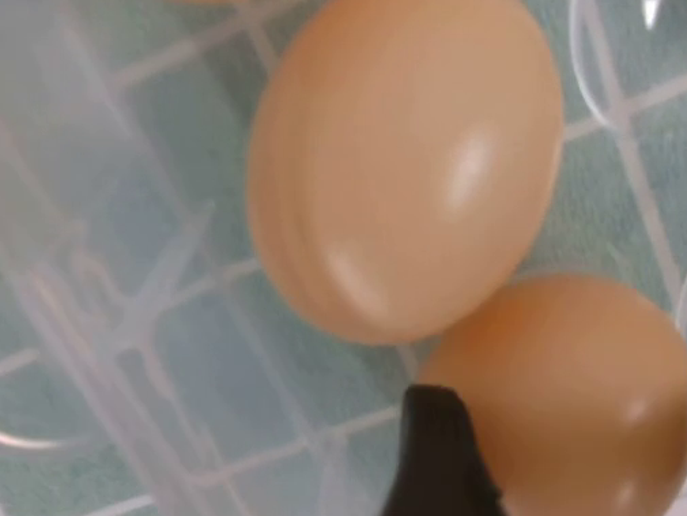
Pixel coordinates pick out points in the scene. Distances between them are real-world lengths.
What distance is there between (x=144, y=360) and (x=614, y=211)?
0.299 feet

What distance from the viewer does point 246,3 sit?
126mm

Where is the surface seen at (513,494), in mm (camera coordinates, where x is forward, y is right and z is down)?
(112, 23, 32)

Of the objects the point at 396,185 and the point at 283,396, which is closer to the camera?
the point at 396,185

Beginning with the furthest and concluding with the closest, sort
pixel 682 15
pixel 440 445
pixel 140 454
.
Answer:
pixel 140 454
pixel 682 15
pixel 440 445

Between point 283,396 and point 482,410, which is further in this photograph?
point 283,396

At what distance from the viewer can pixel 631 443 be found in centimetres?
11.0

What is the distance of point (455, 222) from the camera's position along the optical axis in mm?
100

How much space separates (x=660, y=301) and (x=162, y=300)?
90 mm

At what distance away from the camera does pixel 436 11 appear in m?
0.096

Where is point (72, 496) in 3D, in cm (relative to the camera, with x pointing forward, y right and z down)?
(17.3, -5.7, 5.0)

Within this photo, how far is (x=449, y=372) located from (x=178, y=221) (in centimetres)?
5.6

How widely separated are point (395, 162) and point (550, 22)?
0.049 metres

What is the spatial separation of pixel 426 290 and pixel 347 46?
31 mm

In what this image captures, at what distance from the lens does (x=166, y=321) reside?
6.19 inches

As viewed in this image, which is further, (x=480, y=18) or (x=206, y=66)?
(x=206, y=66)

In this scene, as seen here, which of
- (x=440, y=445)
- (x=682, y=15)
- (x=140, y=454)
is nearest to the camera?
(x=440, y=445)

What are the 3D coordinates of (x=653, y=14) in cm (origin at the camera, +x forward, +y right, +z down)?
(13.0, 4.7, -3.7)

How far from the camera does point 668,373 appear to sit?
113mm

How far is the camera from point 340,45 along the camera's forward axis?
0.320ft

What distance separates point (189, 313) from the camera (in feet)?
0.511

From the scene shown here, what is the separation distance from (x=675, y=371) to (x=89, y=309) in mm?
103

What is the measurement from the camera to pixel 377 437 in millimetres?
161
